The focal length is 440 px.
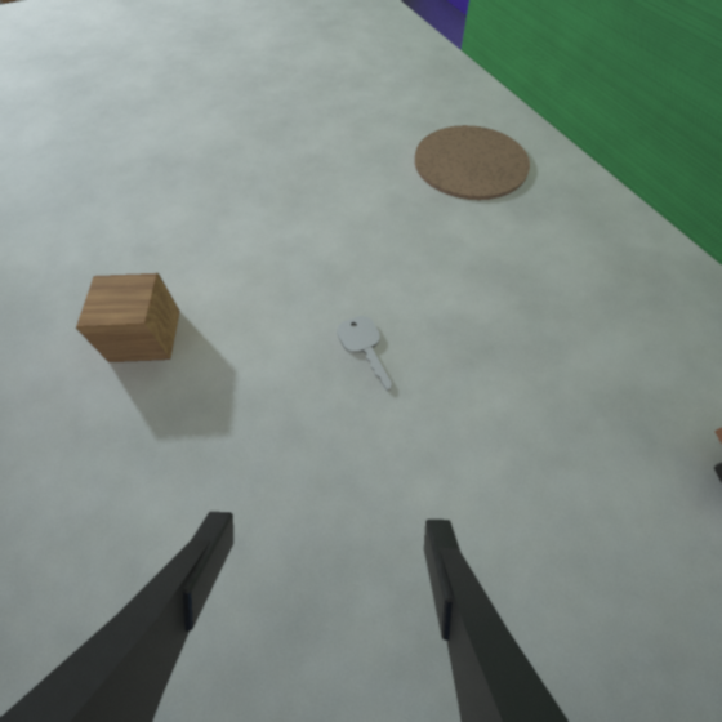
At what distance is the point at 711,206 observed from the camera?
0.54 m

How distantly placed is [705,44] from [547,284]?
1.410 ft

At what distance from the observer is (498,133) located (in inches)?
15.01

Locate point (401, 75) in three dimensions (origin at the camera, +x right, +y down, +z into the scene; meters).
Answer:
(0.040, -0.284, 0.439)

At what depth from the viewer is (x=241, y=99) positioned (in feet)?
1.37

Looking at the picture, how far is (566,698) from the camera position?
182 mm

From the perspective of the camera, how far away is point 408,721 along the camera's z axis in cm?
17.9

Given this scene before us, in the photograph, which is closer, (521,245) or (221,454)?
(221,454)

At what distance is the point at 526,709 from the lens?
0.214 ft

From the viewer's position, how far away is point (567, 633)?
0.637ft

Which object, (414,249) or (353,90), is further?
(353,90)

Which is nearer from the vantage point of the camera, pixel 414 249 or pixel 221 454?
pixel 221 454

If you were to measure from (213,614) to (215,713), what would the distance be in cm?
3.6

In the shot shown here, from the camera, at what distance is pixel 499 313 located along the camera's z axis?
0.28 meters

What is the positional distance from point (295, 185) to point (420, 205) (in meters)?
0.10

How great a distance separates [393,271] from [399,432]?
11.8 centimetres

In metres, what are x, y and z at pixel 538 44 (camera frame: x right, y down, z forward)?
(0.272, -0.487, 0.680)
